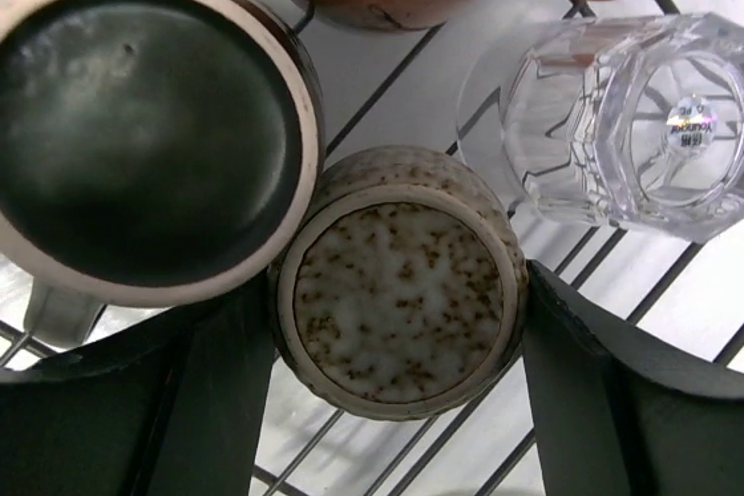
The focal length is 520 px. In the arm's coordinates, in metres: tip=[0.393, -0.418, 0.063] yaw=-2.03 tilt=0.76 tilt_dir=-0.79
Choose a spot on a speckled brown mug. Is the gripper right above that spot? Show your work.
Speckled brown mug: pixel (403, 283)
Spot straight below the gripper: (402, 268)
Gap right in the image ≈ -0.008 m
Gap up in the image ≈ 0.007 m, after correcting for the viewing angle (in raw pixels, the point is below the landing spot)
Image right, in the arm's axes = (cos(yaw), sin(yaw)) = (cos(-2.03), sin(-2.03)) = (-0.443, -0.896)
Image up, in the arm's axes = (-sin(yaw), cos(yaw)) = (0.896, -0.443)
Move = gap right × image right + gap up × image up = -0.008 × (-0.443, -0.896) + 0.007 × (0.896, -0.443) = (0.010, 0.004) m
Goal = tip + move = (0.393, -0.418) + (0.010, 0.004) = (0.403, -0.414) m
Distance to move = √(0.010² + 0.004²) = 0.011 m
Lined up (within 0.02 m)? 0.011 < 0.02, so yes
